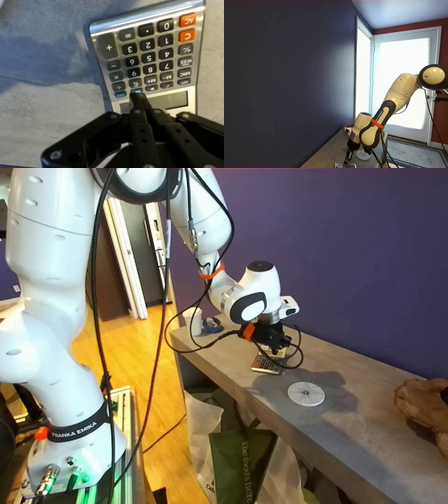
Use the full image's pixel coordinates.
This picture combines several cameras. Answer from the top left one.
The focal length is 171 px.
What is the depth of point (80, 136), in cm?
9.9
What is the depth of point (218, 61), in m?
0.19
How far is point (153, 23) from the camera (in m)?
0.15
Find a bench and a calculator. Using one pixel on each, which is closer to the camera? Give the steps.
Bench: at (26, 121), depth ≈ 24.4 cm
Calculator: at (148, 58), depth ≈ 16.8 cm
Comparison: 16.8 < 24.4
Answer: calculator
